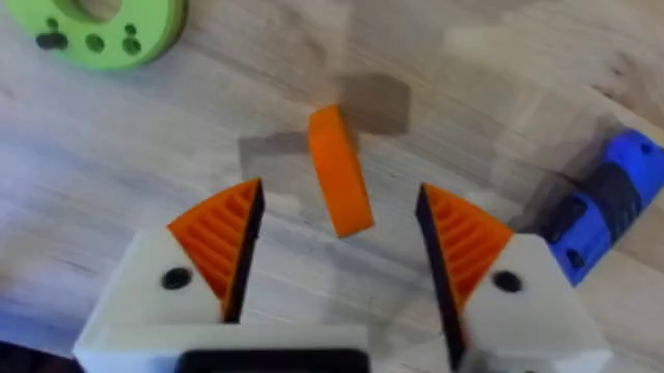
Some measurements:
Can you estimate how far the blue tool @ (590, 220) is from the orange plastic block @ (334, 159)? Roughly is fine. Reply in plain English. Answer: My estimate is 186 mm.
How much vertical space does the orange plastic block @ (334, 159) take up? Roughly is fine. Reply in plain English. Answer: I'd say 88 mm.
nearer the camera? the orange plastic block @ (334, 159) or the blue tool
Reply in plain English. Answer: Looks like the orange plastic block.
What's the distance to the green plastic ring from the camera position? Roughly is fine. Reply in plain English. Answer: Close to 205 mm.
